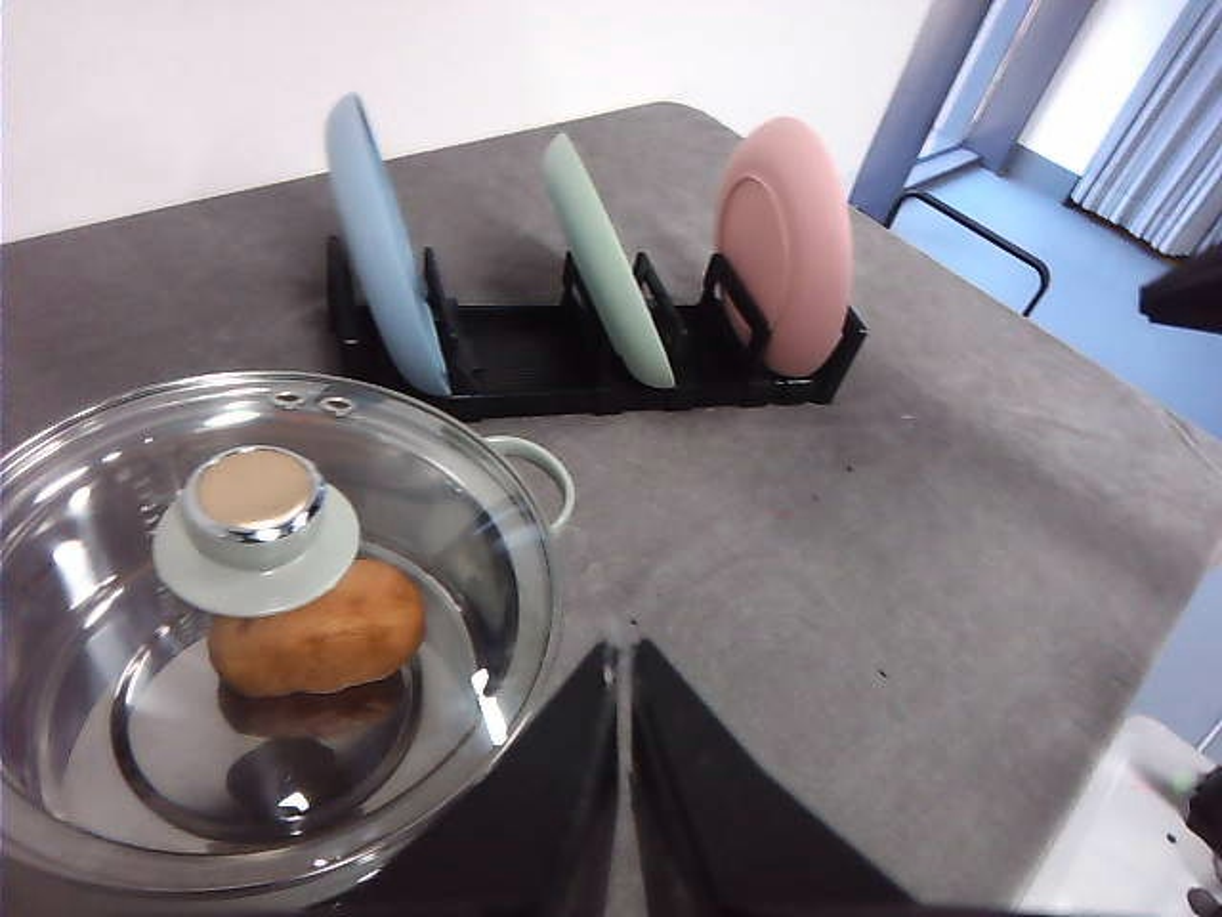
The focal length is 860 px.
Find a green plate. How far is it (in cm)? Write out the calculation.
Location: (608, 260)
Edge pixels: (550, 145), (655, 387)
Apparent size = sqrt((655 - 550)^2 + (387 - 145)^2) = 264 px
Physical size ≈ 19.0 cm
Distance from the camera = focal length * physical size / apparent size = 860 * 19.0 / 264 = 61.9 cm
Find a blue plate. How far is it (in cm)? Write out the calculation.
Location: (379, 239)
Edge pixels: (336, 101), (423, 392)
Apparent size = sqrt((423 - 336)^2 + (392 - 101)^2) = 304 px
Physical size ≈ 18.5 cm
Distance from the camera = focal length * physical size / apparent size = 860 * 18.5 / 304 = 52.3 cm
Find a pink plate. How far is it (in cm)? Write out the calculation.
Location: (787, 239)
Edge pixels: (765, 368), (805, 125)
Apparent size = sqrt((805 - 765)^2 + (368 - 125)^2) = 246 px
Physical size ≈ 18.7 cm
Distance from the camera = focal length * physical size / apparent size = 860 * 18.7 / 246 = 65.4 cm
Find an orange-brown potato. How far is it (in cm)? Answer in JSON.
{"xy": [319, 629], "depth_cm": 38.9}
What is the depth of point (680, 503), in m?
0.630
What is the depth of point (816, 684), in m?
0.544
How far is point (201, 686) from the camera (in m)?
0.424
